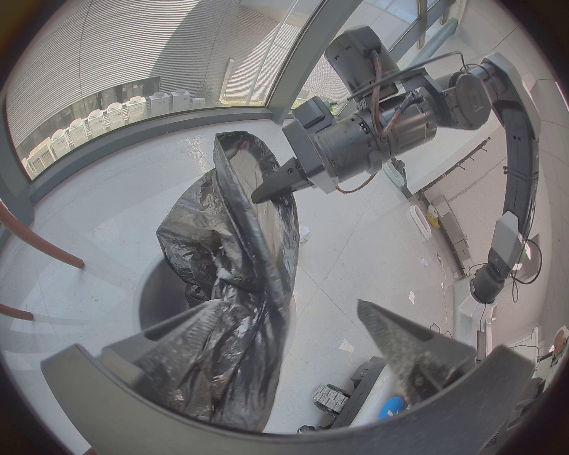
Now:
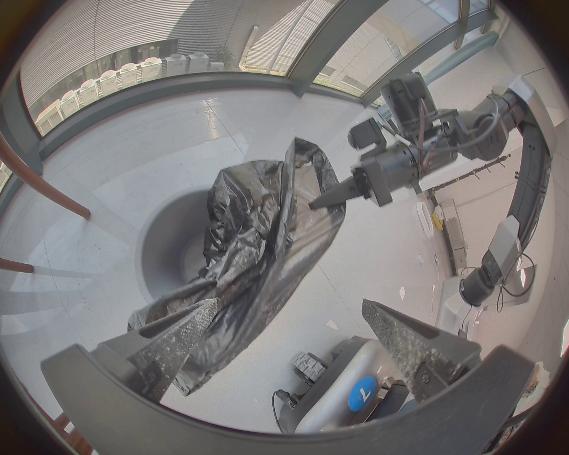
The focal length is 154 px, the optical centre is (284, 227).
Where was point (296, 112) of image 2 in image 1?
[279, 140]
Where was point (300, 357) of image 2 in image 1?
[319, 391]
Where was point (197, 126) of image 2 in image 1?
[183, 166]
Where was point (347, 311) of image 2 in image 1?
[360, 332]
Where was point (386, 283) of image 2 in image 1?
[395, 295]
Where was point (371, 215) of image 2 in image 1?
[366, 229]
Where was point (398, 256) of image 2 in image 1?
[401, 264]
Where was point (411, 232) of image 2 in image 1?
[409, 238]
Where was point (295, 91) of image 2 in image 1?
[275, 120]
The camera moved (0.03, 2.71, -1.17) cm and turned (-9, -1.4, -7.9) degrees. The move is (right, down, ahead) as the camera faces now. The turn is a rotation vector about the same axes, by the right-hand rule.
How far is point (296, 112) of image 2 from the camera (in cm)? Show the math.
Match in image 1: (279, 140)
Lens distortion: too large to triangulate
Estimated depth: about 80.4 cm
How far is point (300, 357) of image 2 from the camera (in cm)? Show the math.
Match in image 1: (319, 391)
Lens distortion: too large to triangulate
Estimated depth: about 38.7 cm
